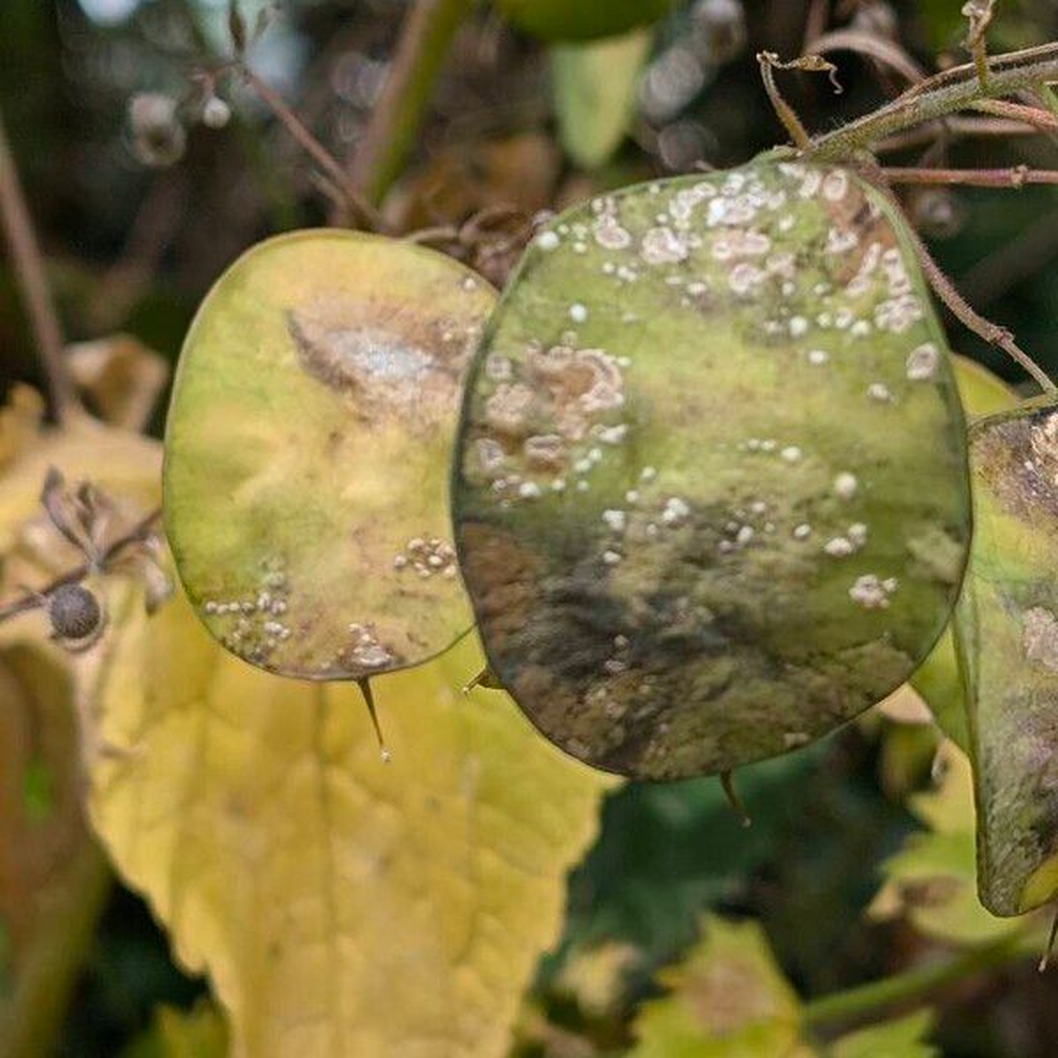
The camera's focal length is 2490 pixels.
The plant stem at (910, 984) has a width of 0.3 cm.
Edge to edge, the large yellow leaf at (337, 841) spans 4.0 cm.
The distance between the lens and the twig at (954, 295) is 15.0 cm.
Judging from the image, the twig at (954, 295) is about 1.8 cm long.
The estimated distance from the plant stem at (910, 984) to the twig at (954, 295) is 10.8 cm.
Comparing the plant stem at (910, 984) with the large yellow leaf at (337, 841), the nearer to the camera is the large yellow leaf.
